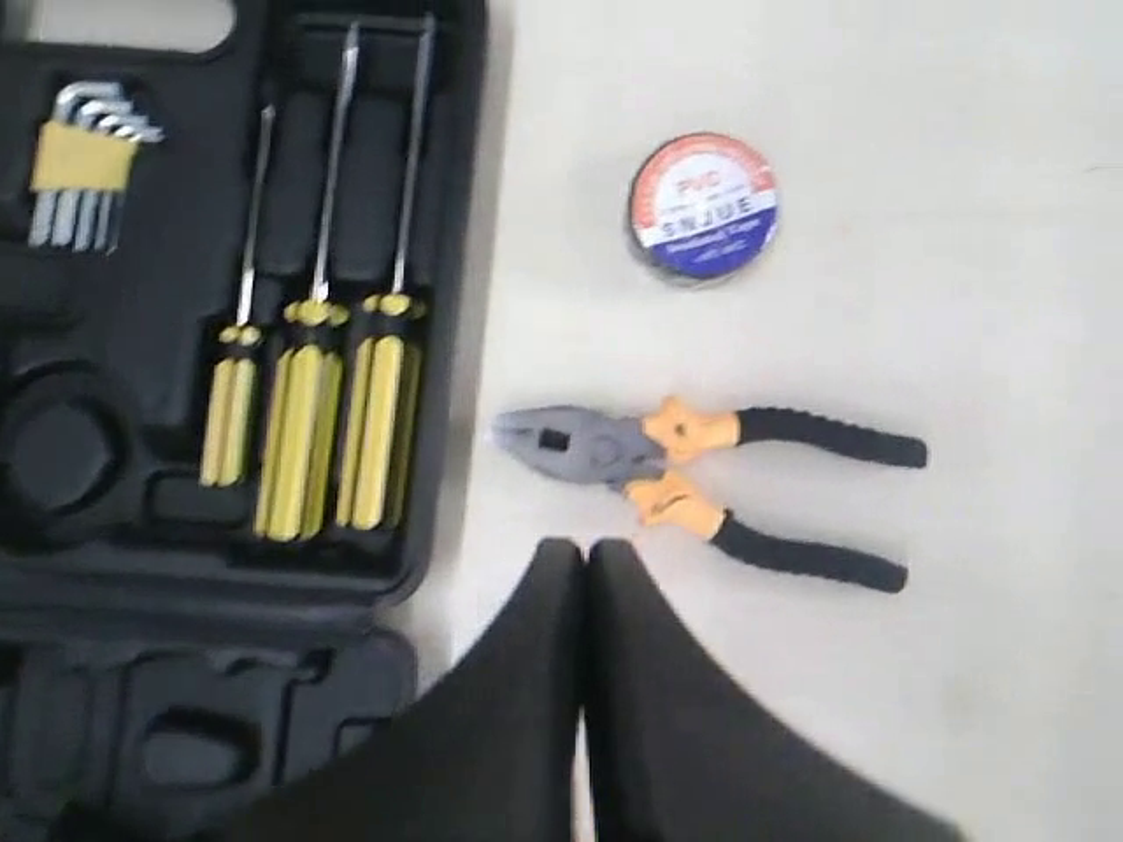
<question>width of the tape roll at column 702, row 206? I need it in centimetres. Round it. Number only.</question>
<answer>5</answer>
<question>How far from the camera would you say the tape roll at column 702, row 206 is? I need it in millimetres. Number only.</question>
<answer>304</answer>
